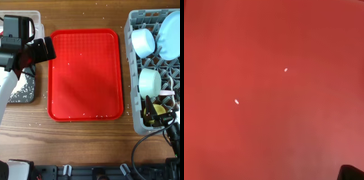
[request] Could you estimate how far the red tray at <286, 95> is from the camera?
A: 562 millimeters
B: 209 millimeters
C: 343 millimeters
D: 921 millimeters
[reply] C: 343 millimeters
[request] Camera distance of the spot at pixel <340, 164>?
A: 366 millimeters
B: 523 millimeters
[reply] A: 366 millimeters
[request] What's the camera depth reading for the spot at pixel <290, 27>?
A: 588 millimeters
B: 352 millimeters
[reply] B: 352 millimeters
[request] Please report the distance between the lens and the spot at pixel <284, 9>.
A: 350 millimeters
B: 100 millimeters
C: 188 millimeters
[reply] A: 350 millimeters
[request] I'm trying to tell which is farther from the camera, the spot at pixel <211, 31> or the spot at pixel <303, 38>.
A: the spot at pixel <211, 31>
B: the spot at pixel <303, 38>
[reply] B: the spot at pixel <303, 38>
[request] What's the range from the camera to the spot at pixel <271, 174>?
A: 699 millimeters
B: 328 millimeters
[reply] B: 328 millimeters
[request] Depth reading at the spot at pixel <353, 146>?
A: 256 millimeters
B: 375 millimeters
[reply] B: 375 millimeters
